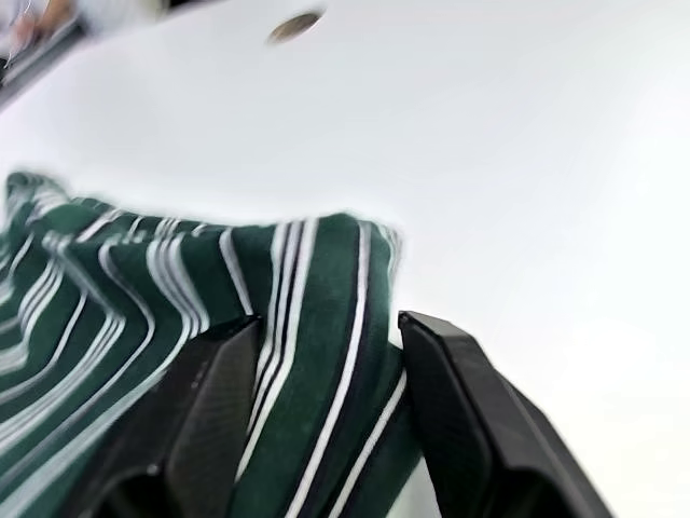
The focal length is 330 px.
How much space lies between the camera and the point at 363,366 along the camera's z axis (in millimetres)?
90

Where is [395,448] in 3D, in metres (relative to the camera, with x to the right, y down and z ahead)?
(0.014, 0.040, 0.082)

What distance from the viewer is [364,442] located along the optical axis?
8.3cm

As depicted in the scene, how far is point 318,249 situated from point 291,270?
0.01 m

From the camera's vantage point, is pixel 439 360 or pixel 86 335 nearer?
pixel 439 360

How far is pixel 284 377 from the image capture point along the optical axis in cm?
9.3

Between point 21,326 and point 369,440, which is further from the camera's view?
point 21,326

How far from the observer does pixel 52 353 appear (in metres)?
0.13

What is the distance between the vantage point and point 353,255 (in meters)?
0.11

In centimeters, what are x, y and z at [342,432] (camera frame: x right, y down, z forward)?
(0.0, 3.8, 8.4)

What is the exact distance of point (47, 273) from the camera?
0.502 feet

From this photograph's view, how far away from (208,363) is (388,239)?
7.0 centimetres

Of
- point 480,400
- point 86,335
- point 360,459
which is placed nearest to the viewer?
point 480,400

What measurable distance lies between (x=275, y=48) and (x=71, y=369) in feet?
0.97

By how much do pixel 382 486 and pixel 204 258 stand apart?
9.1 cm

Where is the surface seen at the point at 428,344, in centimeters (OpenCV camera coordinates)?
(2.0, 1.4, 7.5)

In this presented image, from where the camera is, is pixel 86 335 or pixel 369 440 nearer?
pixel 369 440

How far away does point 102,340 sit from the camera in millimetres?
124

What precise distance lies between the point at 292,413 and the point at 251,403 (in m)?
0.01

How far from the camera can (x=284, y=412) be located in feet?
0.29

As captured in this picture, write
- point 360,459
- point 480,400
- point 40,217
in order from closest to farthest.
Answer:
point 480,400
point 360,459
point 40,217

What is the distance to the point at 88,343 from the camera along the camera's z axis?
4.94 inches

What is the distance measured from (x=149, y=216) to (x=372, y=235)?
140mm
